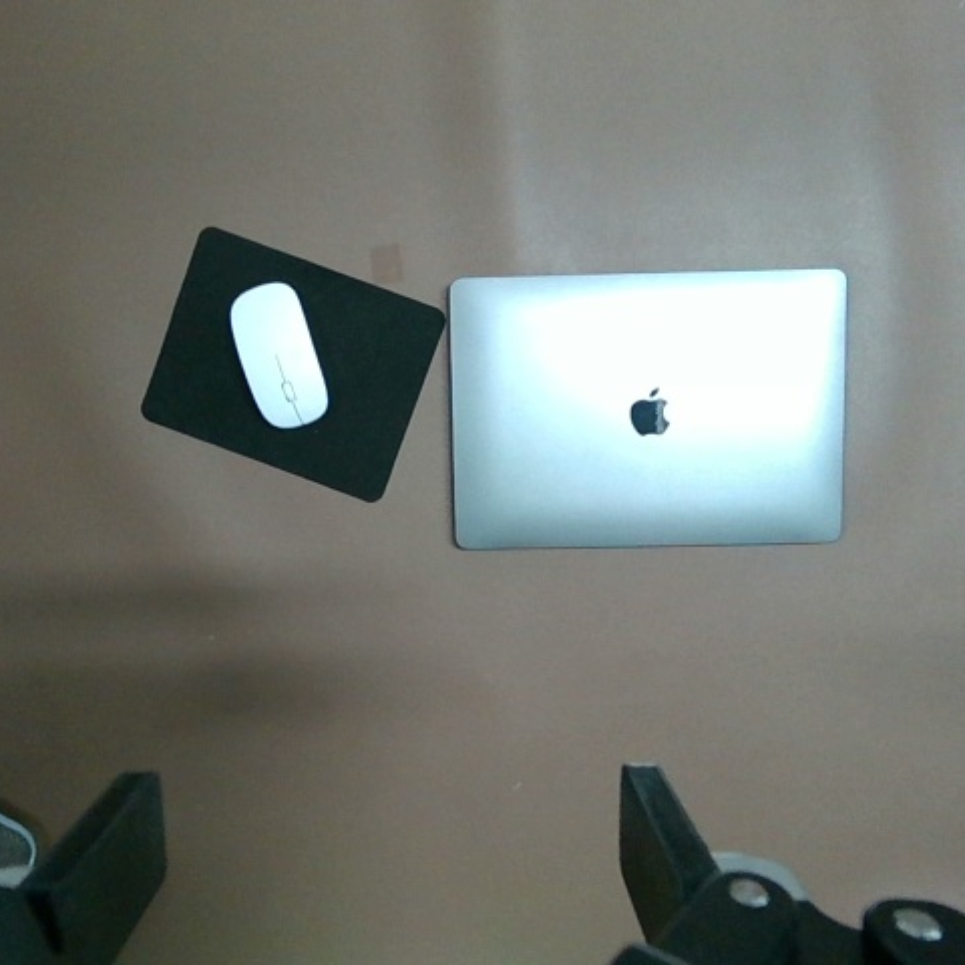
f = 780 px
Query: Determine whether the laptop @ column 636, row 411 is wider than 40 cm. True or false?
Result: False.
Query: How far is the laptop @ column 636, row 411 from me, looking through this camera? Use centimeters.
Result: 60.4 cm.
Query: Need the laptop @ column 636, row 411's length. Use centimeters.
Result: 30.1 cm.
